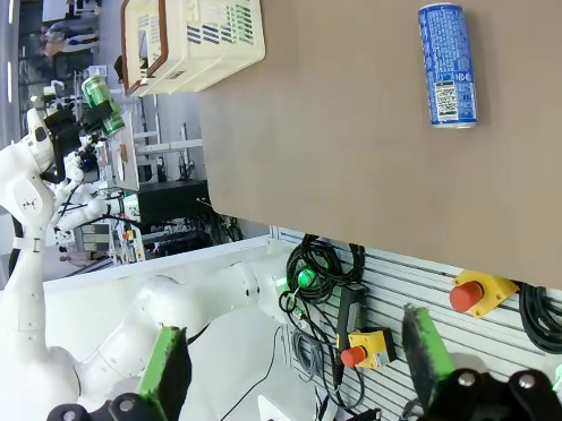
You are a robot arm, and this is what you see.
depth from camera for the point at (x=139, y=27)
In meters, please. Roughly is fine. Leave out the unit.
0.96
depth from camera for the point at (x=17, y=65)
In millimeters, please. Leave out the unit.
5565
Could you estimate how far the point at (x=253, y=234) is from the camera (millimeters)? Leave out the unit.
2970
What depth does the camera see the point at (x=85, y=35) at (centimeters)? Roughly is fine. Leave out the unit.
608
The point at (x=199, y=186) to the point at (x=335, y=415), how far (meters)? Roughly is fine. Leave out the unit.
2.07
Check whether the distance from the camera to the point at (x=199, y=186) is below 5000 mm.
yep
